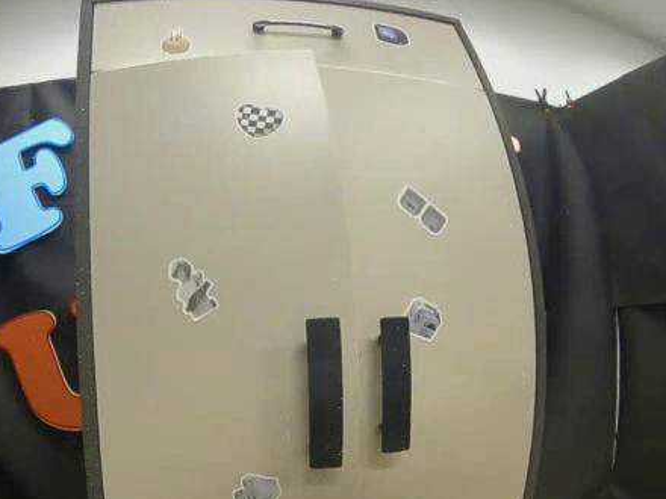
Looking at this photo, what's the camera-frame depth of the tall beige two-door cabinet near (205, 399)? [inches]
15.9 in.
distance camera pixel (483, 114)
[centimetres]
57.0 cm.
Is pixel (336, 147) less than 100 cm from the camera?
Yes.
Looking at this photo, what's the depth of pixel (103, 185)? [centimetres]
43.3 cm.
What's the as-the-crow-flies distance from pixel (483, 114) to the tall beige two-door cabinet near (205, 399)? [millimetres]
492 mm.
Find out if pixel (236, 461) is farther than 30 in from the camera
No.
